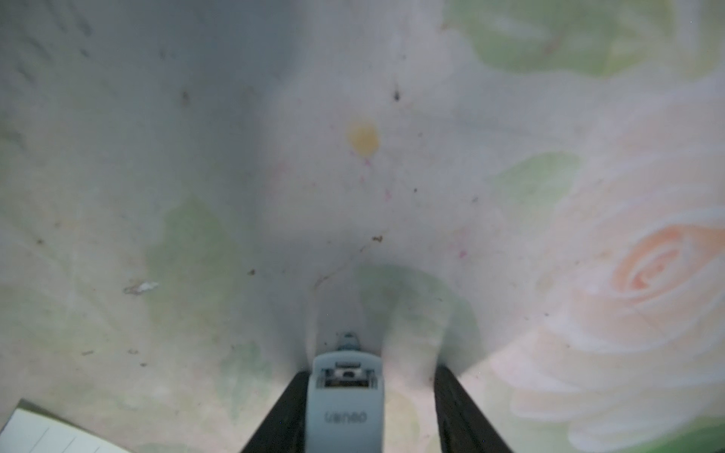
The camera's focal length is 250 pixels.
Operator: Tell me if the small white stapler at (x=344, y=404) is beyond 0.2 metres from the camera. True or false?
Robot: false
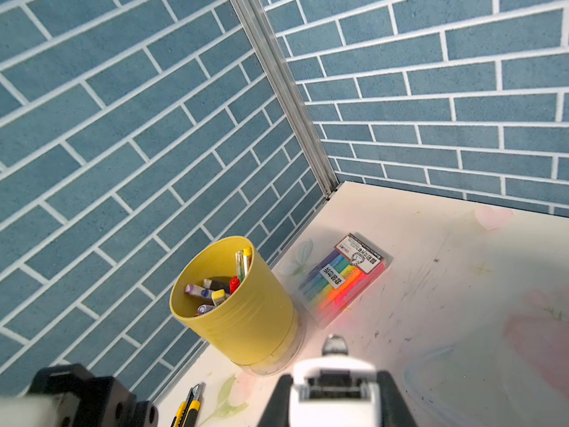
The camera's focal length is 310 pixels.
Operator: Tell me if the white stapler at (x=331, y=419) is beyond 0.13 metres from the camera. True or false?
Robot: false
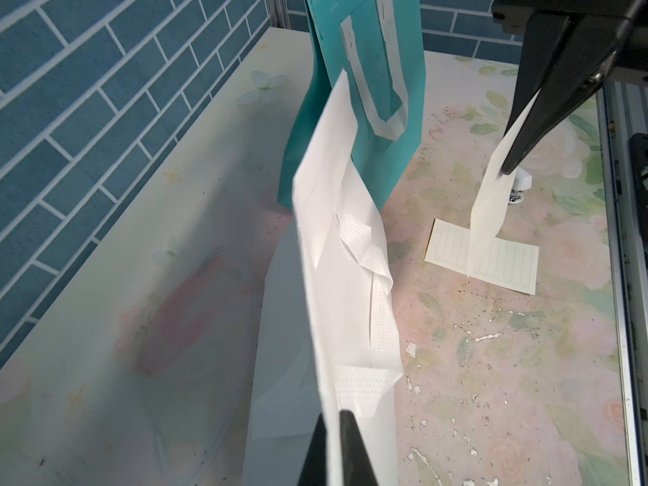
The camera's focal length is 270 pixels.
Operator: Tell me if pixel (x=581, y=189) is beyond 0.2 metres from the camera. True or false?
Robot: true
